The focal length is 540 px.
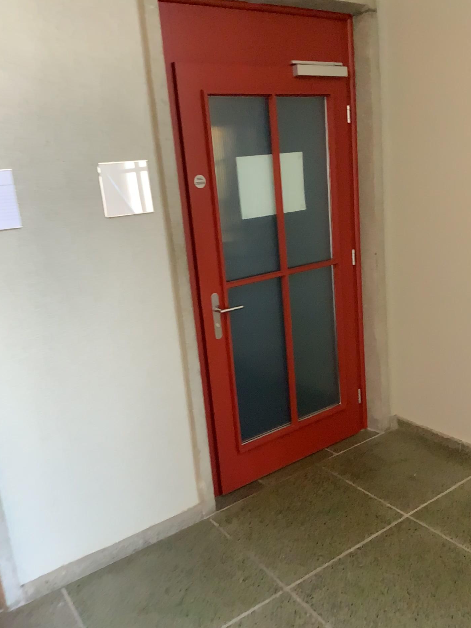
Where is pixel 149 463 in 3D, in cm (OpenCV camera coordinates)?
(-40, 69, 247)

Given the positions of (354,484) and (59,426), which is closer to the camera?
(59,426)

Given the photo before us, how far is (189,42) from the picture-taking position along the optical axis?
7.68ft

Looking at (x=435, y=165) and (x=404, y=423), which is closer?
(x=435, y=165)

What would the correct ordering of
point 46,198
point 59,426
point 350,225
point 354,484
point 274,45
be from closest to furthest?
point 46,198, point 59,426, point 274,45, point 354,484, point 350,225

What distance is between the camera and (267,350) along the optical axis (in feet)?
9.40

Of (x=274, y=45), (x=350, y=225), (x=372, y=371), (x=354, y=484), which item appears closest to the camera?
(x=274, y=45)

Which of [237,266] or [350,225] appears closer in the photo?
[237,266]

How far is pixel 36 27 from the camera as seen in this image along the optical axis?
6.31 ft

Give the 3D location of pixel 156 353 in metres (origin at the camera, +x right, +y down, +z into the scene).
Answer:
(-0.35, 0.18, 2.41)

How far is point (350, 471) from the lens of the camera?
292cm

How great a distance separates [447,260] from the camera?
283 cm

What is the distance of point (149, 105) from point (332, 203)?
1.21 m

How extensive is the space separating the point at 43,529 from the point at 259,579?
91cm

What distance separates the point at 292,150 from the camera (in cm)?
274

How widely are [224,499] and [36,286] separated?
1.46m

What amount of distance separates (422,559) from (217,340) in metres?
1.30

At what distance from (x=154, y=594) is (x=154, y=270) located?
133 cm

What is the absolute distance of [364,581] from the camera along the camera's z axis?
7.01 ft

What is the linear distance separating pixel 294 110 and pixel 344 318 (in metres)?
1.20

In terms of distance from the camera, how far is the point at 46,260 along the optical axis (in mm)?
2072

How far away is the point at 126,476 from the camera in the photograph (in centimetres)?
242

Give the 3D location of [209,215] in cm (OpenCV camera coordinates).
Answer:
(-12, -46, 250)
